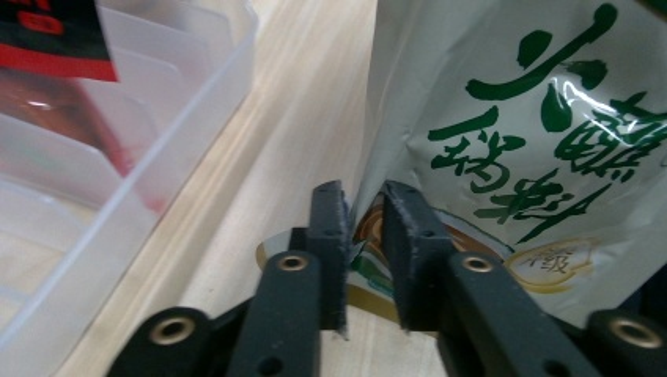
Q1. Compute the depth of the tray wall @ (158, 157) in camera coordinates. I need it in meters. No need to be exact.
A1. Looks like 0.15 meters.

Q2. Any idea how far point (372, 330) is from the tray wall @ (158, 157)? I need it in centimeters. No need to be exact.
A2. 12 centimeters or so.

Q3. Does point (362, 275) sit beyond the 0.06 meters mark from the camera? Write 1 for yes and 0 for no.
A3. 1

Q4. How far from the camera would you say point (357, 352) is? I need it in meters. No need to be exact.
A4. Roughly 0.15 meters from the viewpoint.

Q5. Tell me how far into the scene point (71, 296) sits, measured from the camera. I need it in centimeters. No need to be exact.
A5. 12 centimeters from the camera.

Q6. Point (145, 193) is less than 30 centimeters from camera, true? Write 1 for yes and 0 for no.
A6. 1

